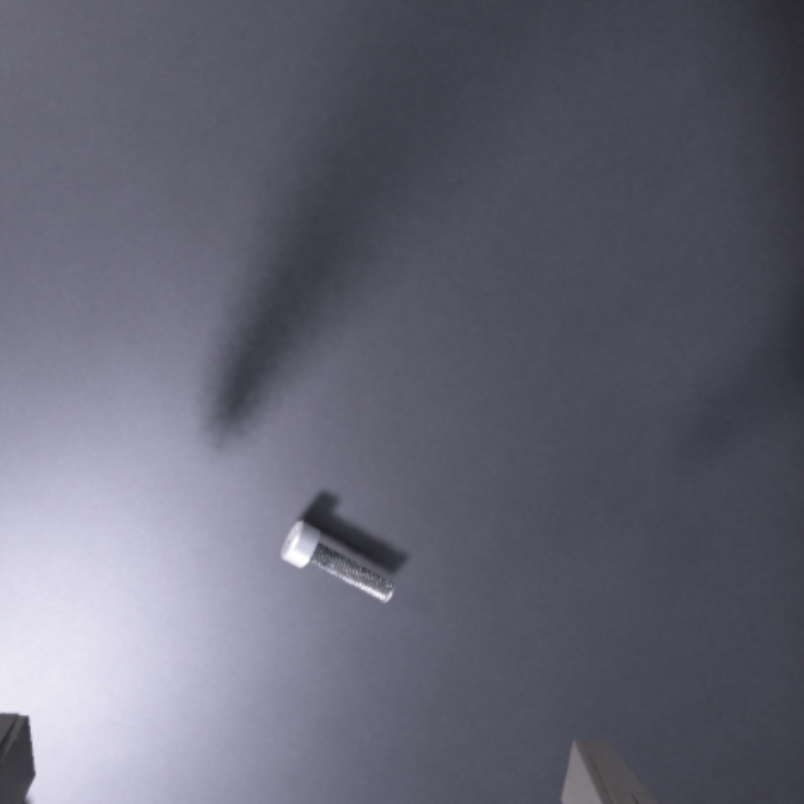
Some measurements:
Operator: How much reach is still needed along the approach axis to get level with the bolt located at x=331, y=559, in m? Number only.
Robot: 0.042
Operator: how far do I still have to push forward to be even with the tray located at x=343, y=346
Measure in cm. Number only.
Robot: 4.9
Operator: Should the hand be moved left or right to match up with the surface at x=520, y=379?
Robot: right
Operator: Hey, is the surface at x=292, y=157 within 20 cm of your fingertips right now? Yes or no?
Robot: yes
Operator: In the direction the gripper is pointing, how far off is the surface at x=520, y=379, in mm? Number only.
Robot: 49
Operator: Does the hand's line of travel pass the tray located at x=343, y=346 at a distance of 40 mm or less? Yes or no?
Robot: no
